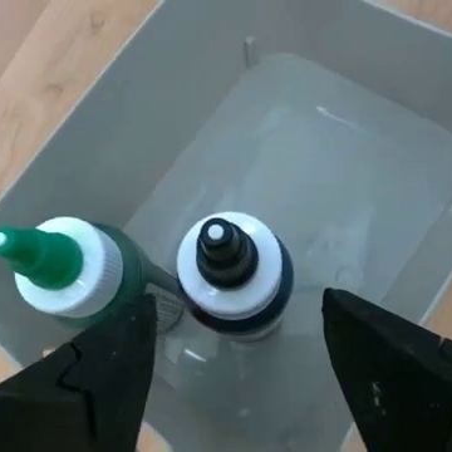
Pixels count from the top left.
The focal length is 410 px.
### For the gripper to line up with the bottle located at [83, 269], what vertical move in the gripper's frame is needed? A rough figure will do. Reply in plain English.
In the gripper frame, the vertical correction needed to align with the bottle located at [83, 269] is 1 centimetre up.

### Relative to the gripper, how far over to the left or right is the bottle located at [83, 269]? A rough figure will do. Reply in plain English.
Taken left-right from the claw, the bottle located at [83, 269] is located 4 centimetres left.

### From the camera, how far is the bottle located at [83, 269]? A rough figure will do. Reply in plain English.
The bottle located at [83, 269] is at a depth of 10 centimetres.

